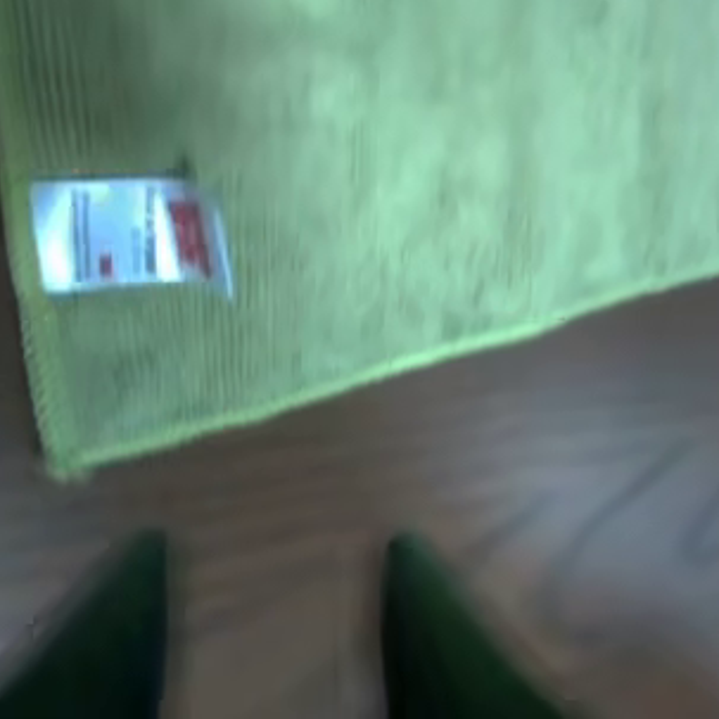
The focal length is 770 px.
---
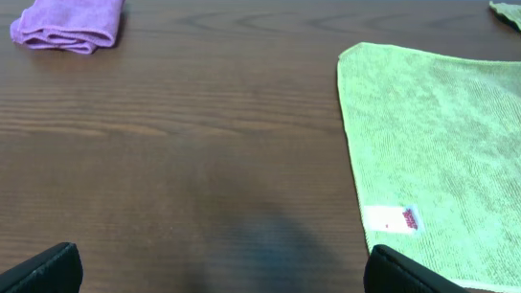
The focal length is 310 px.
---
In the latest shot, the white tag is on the right.
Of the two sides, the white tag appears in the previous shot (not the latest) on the left.
